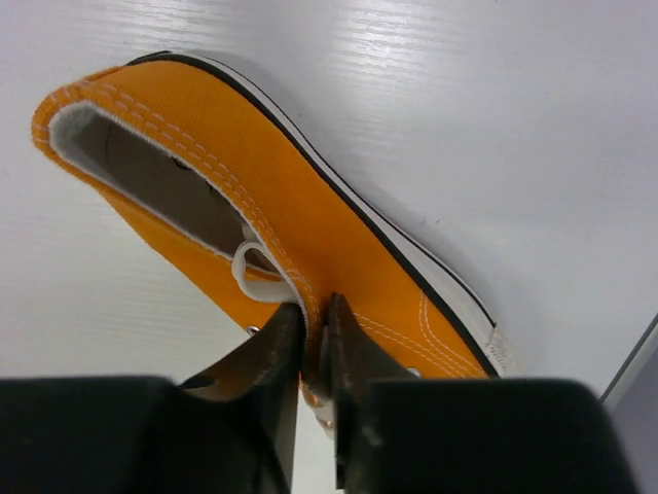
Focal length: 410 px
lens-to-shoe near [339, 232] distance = 14.0 cm.
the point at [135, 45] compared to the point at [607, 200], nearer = The point at [135, 45].
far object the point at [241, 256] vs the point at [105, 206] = The point at [105, 206].
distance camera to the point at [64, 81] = 14.9 cm.
